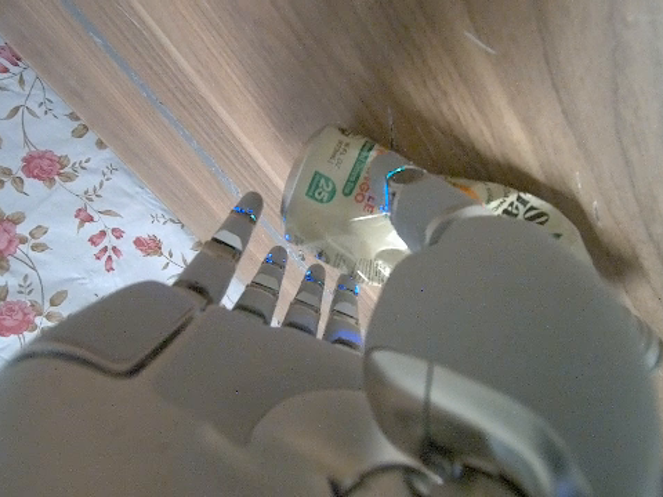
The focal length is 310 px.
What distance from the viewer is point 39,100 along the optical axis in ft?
1.49

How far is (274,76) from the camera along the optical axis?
192mm

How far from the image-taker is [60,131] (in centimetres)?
46.3

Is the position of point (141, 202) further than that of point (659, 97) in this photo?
Yes

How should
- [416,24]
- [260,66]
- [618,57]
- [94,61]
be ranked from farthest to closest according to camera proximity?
1. [94,61]
2. [260,66]
3. [416,24]
4. [618,57]

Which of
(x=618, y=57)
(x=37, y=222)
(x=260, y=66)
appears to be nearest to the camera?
(x=618, y=57)

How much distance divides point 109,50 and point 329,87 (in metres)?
0.24

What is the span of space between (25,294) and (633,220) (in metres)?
0.64

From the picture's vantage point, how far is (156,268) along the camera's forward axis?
1.689 ft

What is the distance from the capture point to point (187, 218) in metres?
0.49

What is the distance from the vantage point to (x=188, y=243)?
0.55 metres

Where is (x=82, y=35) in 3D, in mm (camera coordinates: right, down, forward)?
(-239, -189, 284)

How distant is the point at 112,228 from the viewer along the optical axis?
19.15 inches

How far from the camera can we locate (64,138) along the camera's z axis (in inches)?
18.31

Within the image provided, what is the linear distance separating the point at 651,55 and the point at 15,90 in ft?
2.25

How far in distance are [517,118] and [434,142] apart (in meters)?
0.04

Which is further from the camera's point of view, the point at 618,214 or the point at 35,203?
the point at 35,203

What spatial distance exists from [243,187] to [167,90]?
0.329 ft

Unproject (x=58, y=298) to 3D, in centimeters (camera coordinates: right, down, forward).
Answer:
(-41.6, 7.1, 43.8)

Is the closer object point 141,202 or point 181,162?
point 181,162

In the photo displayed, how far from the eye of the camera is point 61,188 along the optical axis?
0.46 m

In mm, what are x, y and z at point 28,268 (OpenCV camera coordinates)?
(-448, 27, 423)

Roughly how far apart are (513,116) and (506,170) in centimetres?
2.5
